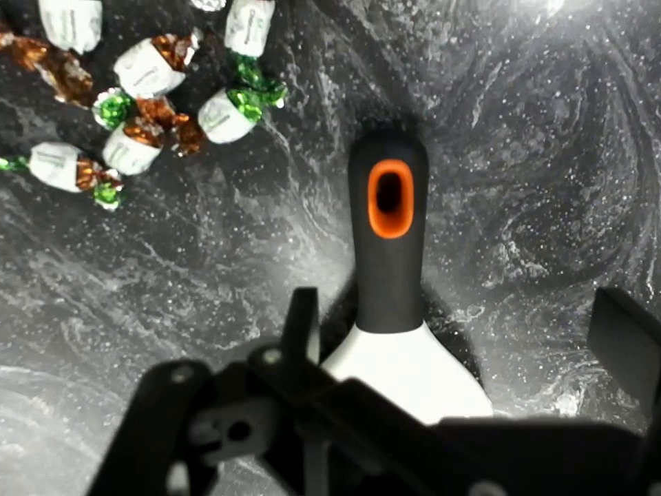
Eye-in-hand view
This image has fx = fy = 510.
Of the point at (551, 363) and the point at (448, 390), the point at (448, 390) is higher.
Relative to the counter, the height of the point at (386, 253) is 28 mm.
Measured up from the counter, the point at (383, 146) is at 18 mm.
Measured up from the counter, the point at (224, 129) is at 16 mm.
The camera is 227 mm above the counter.
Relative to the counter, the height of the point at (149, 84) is 15 mm.
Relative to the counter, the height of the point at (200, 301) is 0 mm.
